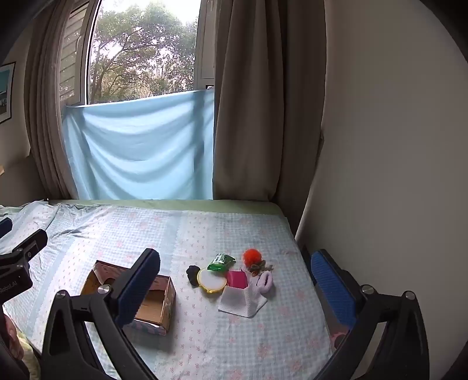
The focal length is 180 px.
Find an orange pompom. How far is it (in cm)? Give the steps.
Pixel: (251, 256)
Endpoints: (243, 260), (261, 253)
Span in pixels = sqrt((261 - 243)^2 + (260 - 253)^2) = 19 px
Physical span ≈ 7.3 cm
Distance from the camera = focal length * physical span / span in pixels = 180 * 7.3 / 19 = 69.2 cm
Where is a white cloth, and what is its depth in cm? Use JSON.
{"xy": [244, 302], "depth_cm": 54.3}
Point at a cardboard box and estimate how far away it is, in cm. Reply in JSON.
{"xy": [153, 314], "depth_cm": 47.0}
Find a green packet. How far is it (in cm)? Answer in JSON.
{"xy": [221, 260], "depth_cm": 64.3}
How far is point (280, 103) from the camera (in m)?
0.774
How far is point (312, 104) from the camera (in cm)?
75.2
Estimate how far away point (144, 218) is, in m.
0.869
